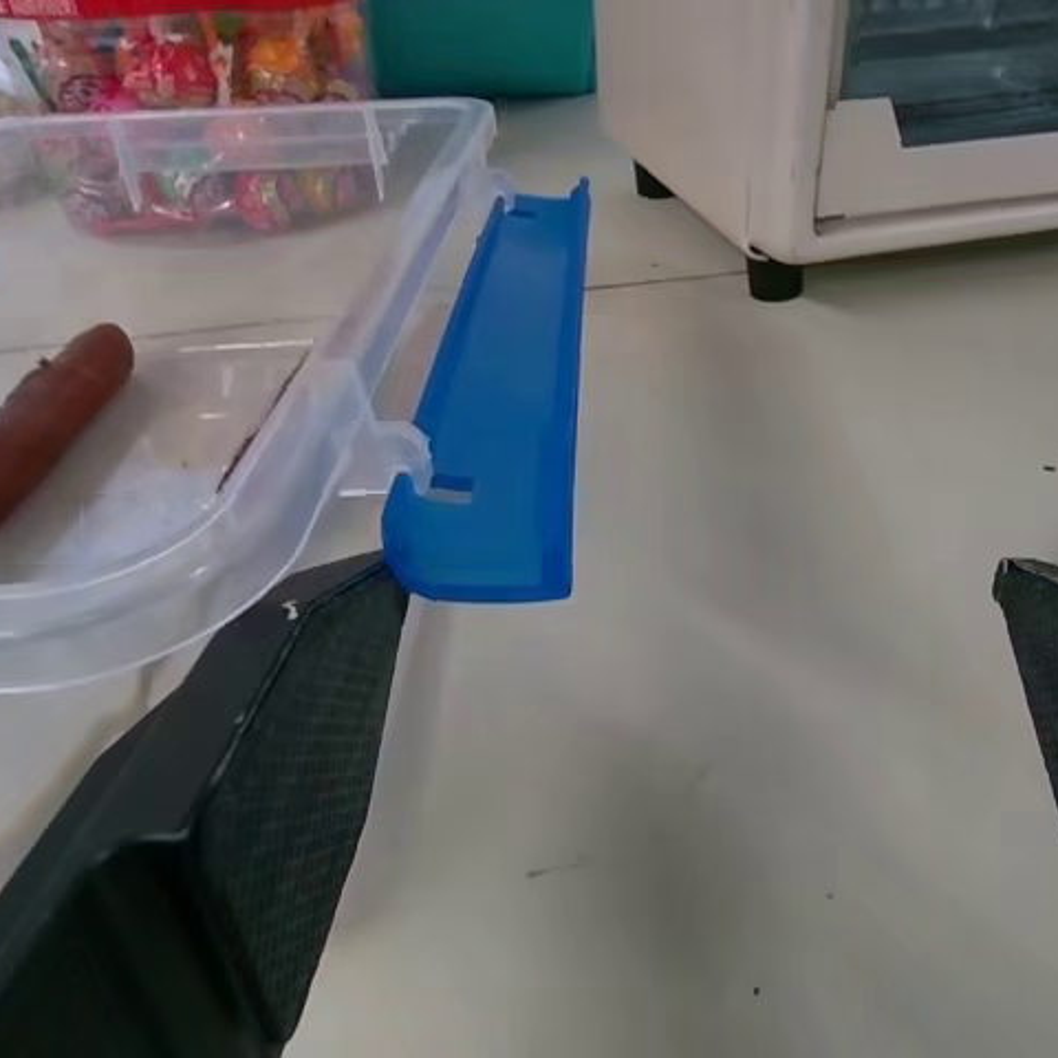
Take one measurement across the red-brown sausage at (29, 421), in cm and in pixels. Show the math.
Actual span ≈ 1.8 cm
Edges: (7, 400), (63, 453)
Apparent span = √((63 - 7)² + (453 - 400)²) = 77 px
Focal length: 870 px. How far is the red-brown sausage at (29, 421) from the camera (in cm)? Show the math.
Distance from the camera = focal length × actual span / apparent span = 870 × 1.8 / 77 = 20.3 cm
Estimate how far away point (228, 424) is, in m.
0.23
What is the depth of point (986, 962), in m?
0.12
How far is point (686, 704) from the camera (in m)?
0.15
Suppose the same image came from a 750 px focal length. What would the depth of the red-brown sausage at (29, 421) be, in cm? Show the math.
Distance from the camera = focal length × actual span / apparent span = 750 × 1.8 / 77 = 17.5 cm
